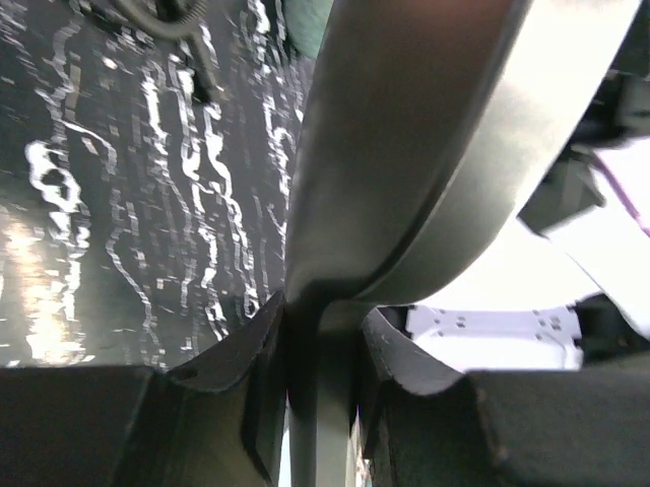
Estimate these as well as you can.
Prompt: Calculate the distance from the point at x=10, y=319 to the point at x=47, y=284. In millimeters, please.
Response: around 27 millimeters

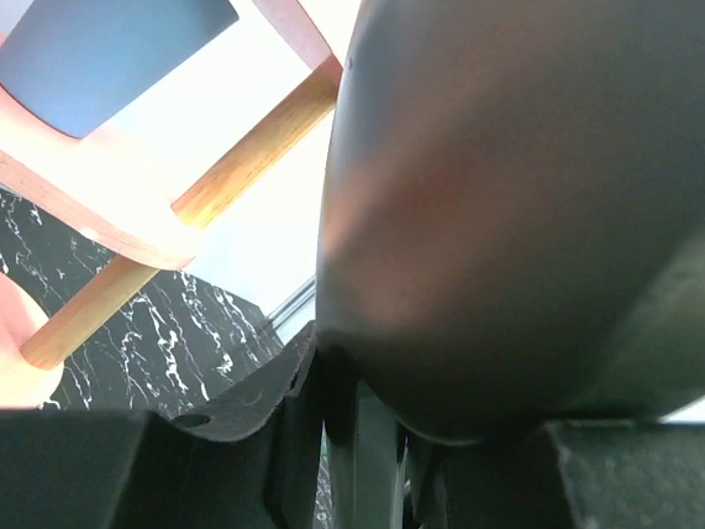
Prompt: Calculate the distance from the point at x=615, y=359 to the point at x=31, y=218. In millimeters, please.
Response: around 682 millimeters

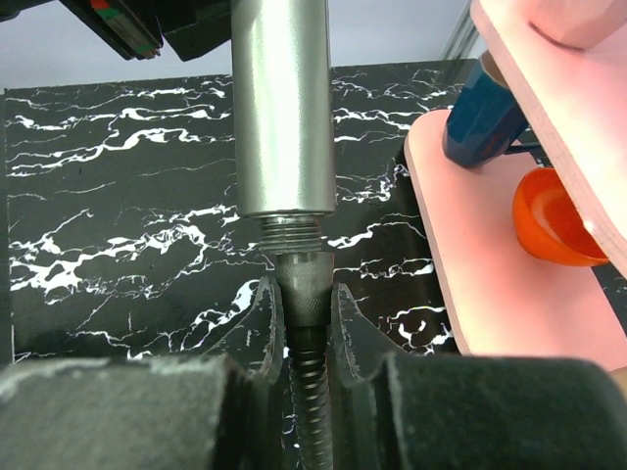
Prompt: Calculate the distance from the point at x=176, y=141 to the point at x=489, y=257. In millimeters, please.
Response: around 360 millimeters

